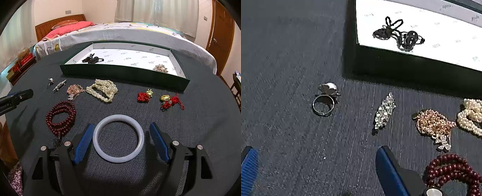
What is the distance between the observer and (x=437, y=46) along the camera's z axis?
0.30 m

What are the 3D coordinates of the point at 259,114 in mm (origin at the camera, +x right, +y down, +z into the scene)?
(-86, 14, 173)

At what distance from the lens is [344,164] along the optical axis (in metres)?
0.16

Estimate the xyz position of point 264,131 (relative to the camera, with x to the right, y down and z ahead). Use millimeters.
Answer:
(-77, 28, 163)

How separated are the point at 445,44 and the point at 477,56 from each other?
0.06m

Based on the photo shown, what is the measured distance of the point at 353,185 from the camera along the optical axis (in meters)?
0.15

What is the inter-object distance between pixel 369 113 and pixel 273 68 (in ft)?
0.35

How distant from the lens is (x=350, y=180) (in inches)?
6.11

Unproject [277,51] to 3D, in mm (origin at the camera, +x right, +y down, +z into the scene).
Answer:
(-91, -51, 227)

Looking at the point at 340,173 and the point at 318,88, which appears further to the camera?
the point at 318,88

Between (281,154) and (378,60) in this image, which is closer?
(281,154)

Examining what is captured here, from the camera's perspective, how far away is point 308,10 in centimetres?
29.7

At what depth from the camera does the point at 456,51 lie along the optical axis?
307 millimetres

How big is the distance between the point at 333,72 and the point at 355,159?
94 millimetres

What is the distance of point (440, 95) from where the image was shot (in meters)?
0.23

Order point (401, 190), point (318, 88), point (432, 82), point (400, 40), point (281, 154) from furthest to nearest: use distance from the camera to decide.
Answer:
point (400, 40) → point (432, 82) → point (318, 88) → point (281, 154) → point (401, 190)

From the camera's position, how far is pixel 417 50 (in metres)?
0.28

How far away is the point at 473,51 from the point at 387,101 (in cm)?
21.4

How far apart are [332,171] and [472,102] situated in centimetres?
16.5

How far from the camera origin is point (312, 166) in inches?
6.11

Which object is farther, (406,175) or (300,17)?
(300,17)

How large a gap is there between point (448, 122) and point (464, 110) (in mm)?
27

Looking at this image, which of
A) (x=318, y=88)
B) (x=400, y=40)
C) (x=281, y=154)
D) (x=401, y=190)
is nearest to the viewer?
(x=401, y=190)
